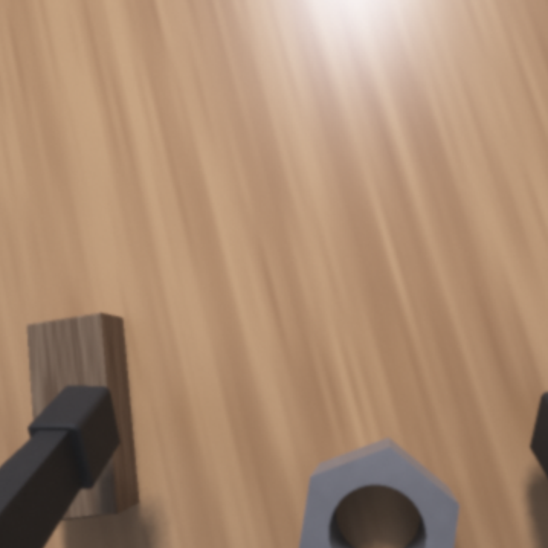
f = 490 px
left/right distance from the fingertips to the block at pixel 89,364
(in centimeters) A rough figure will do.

Left: 6 cm.

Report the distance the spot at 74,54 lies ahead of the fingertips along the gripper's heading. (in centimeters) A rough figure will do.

Around 7 cm.

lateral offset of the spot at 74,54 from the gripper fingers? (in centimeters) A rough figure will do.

Left: 7 cm.

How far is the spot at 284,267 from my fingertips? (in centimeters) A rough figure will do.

Around 4 cm.

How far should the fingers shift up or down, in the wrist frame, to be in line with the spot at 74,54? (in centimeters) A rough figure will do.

Up: 8 cm.

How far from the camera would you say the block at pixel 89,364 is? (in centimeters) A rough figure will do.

Around 12 cm.

